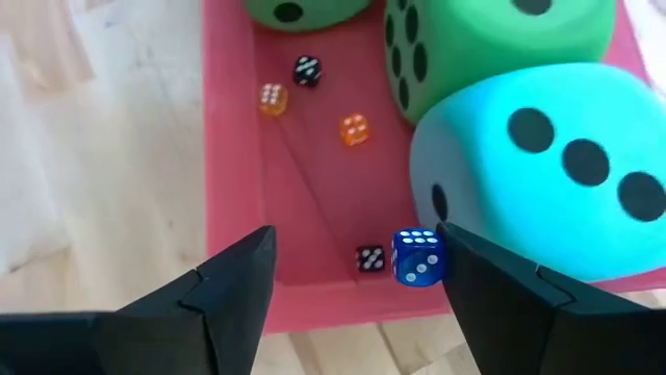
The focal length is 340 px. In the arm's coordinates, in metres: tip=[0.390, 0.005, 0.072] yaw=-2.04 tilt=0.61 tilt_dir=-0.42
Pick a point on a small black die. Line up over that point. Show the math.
Small black die: pixel (370, 258)
Going straight down, the gripper lands at: (355, 256)
Gap right in the picture ≈ 0.009 m
Gap up in the picture ≈ -0.001 m
Picture right, in the arm's axes = (cos(yaw), sin(yaw)) = (cos(-2.04), sin(-2.04)) = (-0.452, -0.892)
Picture up, in the arm's axes = (-sin(yaw), cos(yaw)) = (0.892, -0.452)
Move = gap right × picture right + gap up × picture up = 0.009 × (-0.452, -0.892) + (-0.001) × (0.892, -0.452) = (-0.005, -0.008) m
Goal = tip + move = (0.390, 0.005) + (-0.005, -0.008) = (0.385, -0.003) m
Length of the move = √((-0.005)² + (-0.008)²) = 0.009 m
Lined up before the move (within 0.02 m)? 0.009 < 0.02, so yes
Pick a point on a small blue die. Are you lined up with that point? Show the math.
Small blue die: pixel (418, 255)
Going straight down, the gripper lands at: (355, 256)
Gap right in the picture ≈ 0.016 m
Gap up in the picture ≈ -0.004 m
Picture right, in the arm's axes = (cos(yaw), sin(yaw)) = (cos(-2.04), sin(-2.04)) = (-0.452, -0.892)
Picture up, in the arm's axes = (-sin(yaw), cos(yaw)) = (0.892, -0.452)
Move = gap right × picture right + gap up × picture up = 0.016 × (-0.452, -0.892) + (-0.004) × (0.892, -0.452) = (-0.011, -0.012) m
Goal = tip + move = (0.390, 0.005) + (-0.011, -0.012) = (0.379, -0.007) m
Length of the move = √((-0.011)² + (-0.012)²) = 0.016 m
Lined up (within 0.02 m)? 0.016 < 0.02, so yes
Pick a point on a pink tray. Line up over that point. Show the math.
Pink tray: pixel (311, 302)
Going straight down, the gripper lands at: (355, 256)
Gap right in the picture ≈ -0.024 m
Gap up in the picture ≈ -0.024 m
Picture right, in the arm's axes = (cos(yaw), sin(yaw)) = (cos(-2.04), sin(-2.04)) = (-0.452, -0.892)
Picture up, in the arm's axes = (-sin(yaw), cos(yaw)) = (0.892, -0.452)
Move = gap right × picture right + gap up × picture up = -0.024 × (-0.452, -0.892) + (-0.024) × (0.892, -0.452) = (-0.011, 0.032) m
Goal = tip + move = (0.390, 0.005) + (-0.011, 0.032) = (0.379, 0.037) m
Length of the move = √((-0.011)² + 0.032²) = 0.034 m
Lined up before the move (within 0.02 m)? 0.034 ≥ 0.02, so no
